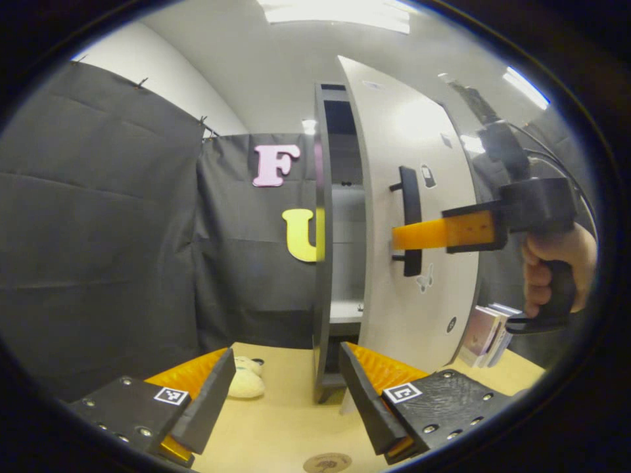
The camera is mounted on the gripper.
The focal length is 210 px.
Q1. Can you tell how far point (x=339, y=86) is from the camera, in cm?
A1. The camera is 42.1 centimeters from point (x=339, y=86).

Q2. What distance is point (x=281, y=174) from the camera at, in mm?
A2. I'd say 1256 millimeters.

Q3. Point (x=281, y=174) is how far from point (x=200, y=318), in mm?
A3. Around 1125 millimeters, point to point.

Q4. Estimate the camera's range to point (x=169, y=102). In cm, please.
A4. 81.9 centimeters or so.

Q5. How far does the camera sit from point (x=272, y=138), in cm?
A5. It's roughly 131.6 centimeters from the lens.

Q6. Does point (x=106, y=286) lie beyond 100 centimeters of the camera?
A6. No.

